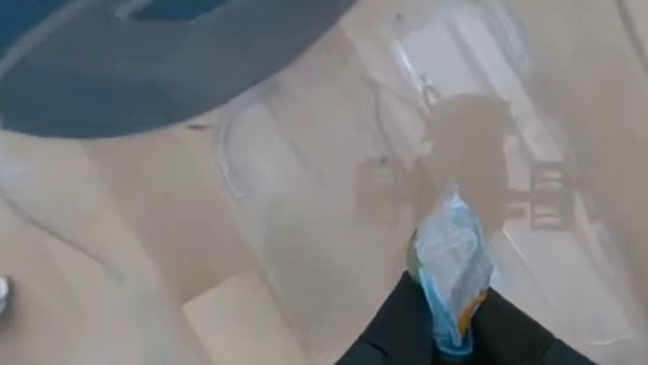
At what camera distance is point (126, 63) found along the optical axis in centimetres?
25.4

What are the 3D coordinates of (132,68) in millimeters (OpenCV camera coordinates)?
(-88, -53, 253)

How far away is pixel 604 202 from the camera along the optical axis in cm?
20.3

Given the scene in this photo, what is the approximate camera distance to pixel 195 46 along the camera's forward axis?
9.61 inches

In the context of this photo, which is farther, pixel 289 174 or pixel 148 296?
pixel 148 296

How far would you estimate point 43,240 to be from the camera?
274mm

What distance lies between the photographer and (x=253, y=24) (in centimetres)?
23.6

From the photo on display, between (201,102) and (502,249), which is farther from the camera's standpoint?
(201,102)

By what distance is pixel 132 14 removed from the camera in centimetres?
25.0

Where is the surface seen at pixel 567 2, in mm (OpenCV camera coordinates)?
(101, -75, 203)

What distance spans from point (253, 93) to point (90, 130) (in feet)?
0.277

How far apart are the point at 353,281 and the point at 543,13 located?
5.64 inches

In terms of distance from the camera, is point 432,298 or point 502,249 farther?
point 502,249

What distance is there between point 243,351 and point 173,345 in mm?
38

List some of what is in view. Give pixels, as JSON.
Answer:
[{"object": "wrapper", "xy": [447, 245]}]

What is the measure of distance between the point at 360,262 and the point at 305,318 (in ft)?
0.129

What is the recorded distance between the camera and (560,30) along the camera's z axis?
20.4 cm

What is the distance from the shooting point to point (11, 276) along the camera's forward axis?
28.1 cm
